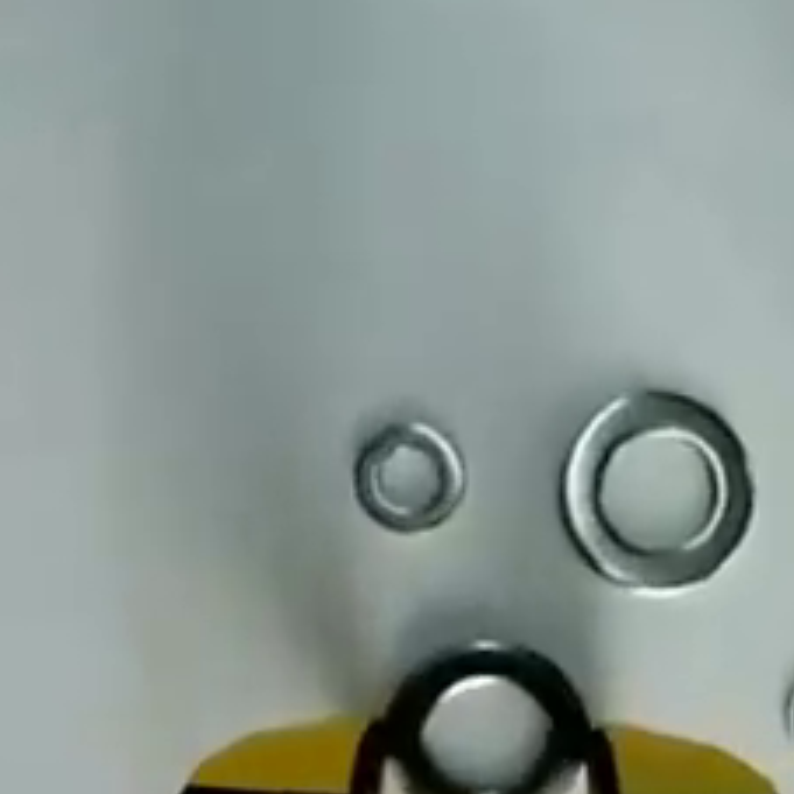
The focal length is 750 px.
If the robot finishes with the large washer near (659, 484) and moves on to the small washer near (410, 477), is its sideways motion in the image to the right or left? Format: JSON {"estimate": "left"}
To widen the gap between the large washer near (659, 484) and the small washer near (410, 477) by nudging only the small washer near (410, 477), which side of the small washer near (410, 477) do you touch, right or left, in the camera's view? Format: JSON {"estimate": "right"}
